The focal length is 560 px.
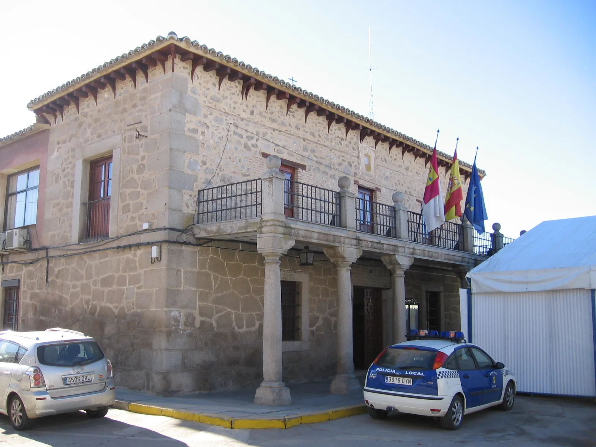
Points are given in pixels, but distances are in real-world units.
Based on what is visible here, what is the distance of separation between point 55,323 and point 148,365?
12.4 ft

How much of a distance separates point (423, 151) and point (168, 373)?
10984mm

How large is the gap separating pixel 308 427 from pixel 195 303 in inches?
148

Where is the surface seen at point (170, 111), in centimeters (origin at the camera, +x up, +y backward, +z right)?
(226, -1137, -258)

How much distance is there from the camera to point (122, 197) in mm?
12117

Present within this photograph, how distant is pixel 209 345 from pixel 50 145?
7.04m

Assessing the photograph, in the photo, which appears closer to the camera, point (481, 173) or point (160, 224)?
point (160, 224)

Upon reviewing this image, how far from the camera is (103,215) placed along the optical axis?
1274 centimetres

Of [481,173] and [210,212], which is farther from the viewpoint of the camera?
[481,173]

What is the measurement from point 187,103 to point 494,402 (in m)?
8.09

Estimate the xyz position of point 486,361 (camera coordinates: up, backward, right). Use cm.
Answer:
(-234, -956, 319)

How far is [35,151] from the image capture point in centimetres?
1490

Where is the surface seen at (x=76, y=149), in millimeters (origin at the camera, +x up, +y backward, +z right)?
(1756, -13469, -5276)

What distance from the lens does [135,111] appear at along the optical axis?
1215 centimetres

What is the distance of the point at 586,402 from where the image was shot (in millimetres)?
10688

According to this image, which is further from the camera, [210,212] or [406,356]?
[210,212]

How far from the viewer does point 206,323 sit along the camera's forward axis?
37.0 feet

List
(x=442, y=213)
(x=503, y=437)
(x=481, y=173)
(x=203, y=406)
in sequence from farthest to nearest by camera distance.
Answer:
(x=481, y=173) → (x=442, y=213) → (x=203, y=406) → (x=503, y=437)

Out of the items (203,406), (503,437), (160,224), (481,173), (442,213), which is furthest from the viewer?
(481,173)

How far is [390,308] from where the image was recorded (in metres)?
16.3

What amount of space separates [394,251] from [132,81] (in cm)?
694

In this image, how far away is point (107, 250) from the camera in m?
12.2

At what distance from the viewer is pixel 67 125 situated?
13898 millimetres
